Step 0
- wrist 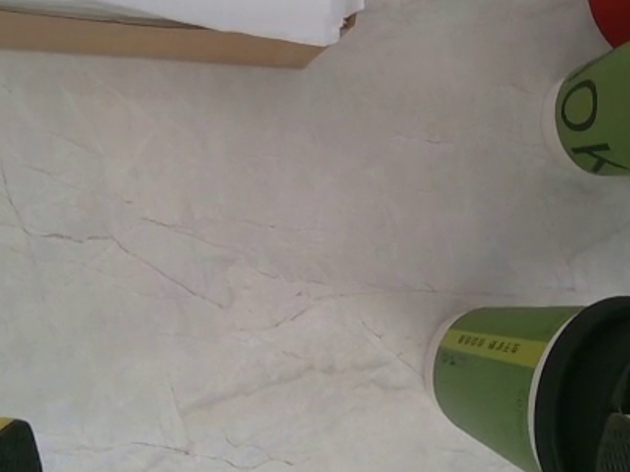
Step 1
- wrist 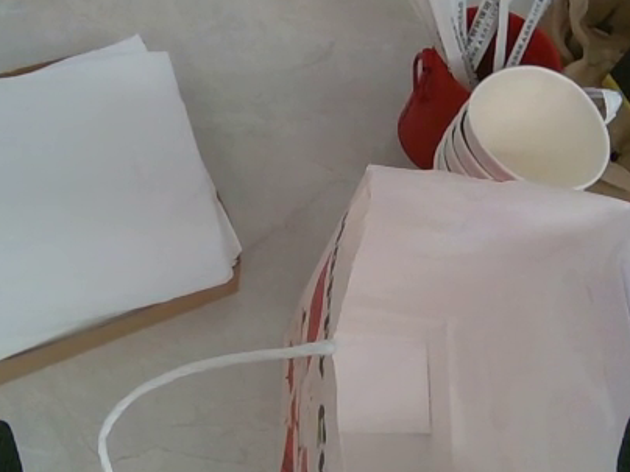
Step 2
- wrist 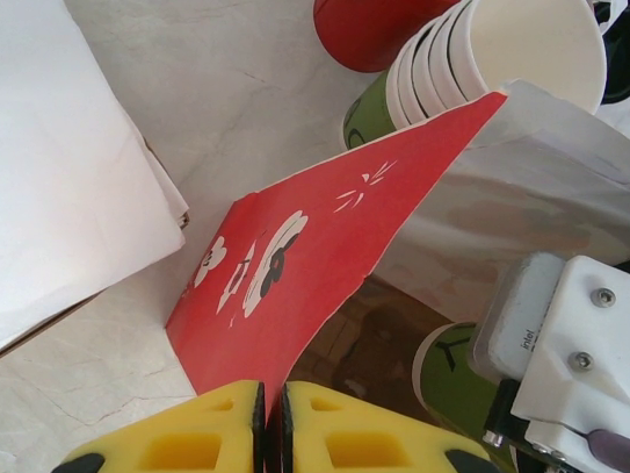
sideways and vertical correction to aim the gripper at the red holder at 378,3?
7.4 centimetres to the right and 7.7 centimetres up, then it's aligned.
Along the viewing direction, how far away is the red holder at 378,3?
It's 30.4 centimetres away.
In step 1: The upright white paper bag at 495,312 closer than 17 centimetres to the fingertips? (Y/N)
N
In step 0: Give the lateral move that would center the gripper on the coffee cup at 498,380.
7.6 centimetres to the right to line up with the coffee cup at 498,380.
